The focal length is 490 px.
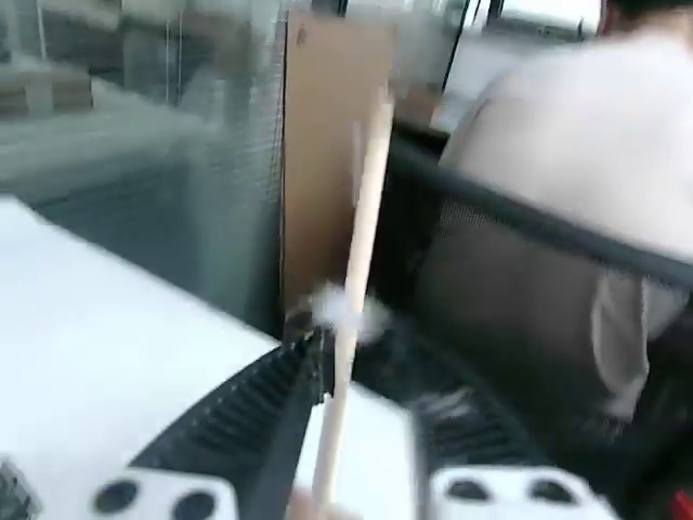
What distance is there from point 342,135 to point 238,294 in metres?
0.491

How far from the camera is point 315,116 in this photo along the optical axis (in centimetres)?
115.9

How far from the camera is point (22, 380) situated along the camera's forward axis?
0.355 metres

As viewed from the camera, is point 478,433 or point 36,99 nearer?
point 478,433

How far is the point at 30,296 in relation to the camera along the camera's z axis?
437 millimetres

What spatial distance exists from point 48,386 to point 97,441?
0.067 m

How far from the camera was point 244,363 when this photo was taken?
419 mm

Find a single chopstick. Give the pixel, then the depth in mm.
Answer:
[363, 217], 127 mm

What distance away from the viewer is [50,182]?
2.295 feet

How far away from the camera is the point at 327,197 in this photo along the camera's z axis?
4.322 ft

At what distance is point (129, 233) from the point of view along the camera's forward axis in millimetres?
847

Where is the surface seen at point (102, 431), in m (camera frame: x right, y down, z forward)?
(-0.175, 0.117, 0.335)

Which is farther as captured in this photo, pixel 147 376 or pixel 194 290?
pixel 194 290

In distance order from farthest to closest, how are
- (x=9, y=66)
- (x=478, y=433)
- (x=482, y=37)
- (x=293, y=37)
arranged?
(x=482, y=37) → (x=293, y=37) → (x=9, y=66) → (x=478, y=433)

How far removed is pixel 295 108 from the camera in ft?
3.559

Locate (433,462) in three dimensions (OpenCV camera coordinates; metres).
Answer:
(0.013, 0.034, 0.083)

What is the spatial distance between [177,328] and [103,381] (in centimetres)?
7.9

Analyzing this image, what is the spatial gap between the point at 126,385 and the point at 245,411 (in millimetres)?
326
